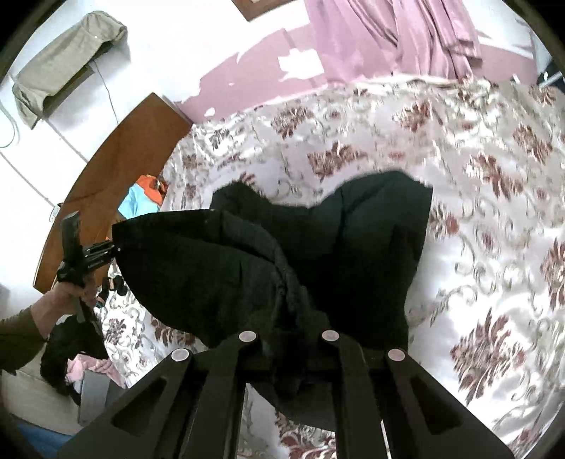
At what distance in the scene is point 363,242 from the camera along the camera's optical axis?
0.903ft

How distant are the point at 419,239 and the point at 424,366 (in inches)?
7.06

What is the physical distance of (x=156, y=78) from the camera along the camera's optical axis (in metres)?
0.97

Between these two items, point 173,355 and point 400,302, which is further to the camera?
point 400,302

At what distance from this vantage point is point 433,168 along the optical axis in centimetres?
33.1

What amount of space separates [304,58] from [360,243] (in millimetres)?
931

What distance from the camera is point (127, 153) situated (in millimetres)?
971

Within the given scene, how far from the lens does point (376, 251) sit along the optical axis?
0.26 m

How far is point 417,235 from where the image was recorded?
255 mm

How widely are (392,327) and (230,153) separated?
904 mm

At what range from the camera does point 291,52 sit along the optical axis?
71.0cm

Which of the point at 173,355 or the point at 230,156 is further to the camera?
the point at 230,156

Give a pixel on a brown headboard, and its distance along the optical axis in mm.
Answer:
(116, 169), 927 mm

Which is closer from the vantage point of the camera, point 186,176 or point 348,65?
point 348,65

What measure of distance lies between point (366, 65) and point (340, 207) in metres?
0.76

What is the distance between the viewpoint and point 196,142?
3.676 feet

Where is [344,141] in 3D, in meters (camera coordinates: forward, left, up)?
(0.577, -0.176, 0.285)

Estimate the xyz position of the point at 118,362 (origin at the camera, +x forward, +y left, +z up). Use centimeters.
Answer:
(55.7, 66.2, -49.3)
